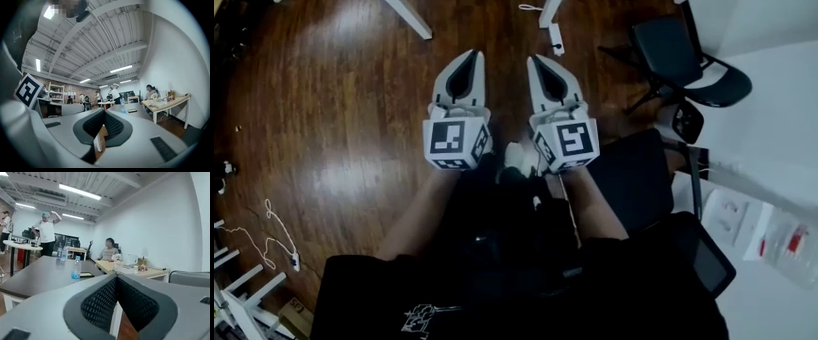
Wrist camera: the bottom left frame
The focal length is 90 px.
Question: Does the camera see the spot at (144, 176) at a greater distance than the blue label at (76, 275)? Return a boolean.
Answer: true

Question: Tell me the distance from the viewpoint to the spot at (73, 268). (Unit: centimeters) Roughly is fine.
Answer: about 119 cm

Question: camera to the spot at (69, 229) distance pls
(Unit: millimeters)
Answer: about 5493 mm

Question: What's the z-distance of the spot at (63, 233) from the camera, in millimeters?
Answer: about 5468 mm

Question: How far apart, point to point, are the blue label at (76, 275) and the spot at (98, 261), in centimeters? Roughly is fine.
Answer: about 123 cm

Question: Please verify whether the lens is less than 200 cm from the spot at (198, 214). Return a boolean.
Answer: true

